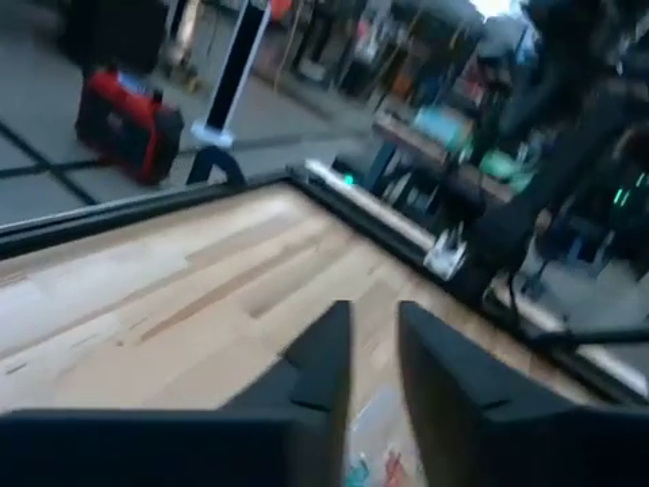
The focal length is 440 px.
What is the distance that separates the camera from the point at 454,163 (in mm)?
1660

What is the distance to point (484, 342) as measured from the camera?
635 millimetres

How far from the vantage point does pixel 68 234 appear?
0.440m

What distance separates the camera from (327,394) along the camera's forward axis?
62mm

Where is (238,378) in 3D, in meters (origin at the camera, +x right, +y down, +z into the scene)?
(-0.077, 0.121, 0.394)

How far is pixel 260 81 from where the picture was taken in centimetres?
487.8

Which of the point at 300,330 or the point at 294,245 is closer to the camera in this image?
the point at 300,330

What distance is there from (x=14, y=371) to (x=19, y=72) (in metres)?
2.982

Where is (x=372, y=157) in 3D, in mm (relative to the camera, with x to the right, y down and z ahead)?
(251, -446, 2279)

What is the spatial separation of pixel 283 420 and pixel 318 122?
4.783 metres

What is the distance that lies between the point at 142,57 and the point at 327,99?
2413mm

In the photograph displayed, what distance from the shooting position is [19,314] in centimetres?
35.3

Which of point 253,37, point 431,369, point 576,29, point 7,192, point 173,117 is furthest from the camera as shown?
point 253,37

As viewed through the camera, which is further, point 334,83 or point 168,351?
point 334,83

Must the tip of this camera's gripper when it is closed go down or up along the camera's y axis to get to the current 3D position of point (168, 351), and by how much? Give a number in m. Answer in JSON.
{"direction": "down", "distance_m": 0.074}

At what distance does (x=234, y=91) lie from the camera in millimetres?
2843

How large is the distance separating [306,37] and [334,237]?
496.9cm

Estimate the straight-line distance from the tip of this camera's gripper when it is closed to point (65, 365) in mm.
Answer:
316

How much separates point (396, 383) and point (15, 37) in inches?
143.34

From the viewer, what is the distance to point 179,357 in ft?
1.263

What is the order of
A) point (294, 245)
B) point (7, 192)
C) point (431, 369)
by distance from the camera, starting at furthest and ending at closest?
point (7, 192) > point (294, 245) > point (431, 369)

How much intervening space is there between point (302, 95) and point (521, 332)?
4.874 m

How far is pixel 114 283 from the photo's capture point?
1.386ft

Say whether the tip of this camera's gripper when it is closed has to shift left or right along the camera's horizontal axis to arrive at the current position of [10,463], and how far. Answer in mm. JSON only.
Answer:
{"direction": "left", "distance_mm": 40}

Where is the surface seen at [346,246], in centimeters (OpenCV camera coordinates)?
(3.6, 0.5, 69.5)

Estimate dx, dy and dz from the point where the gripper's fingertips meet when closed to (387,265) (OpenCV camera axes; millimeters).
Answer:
(87, 16, 594)
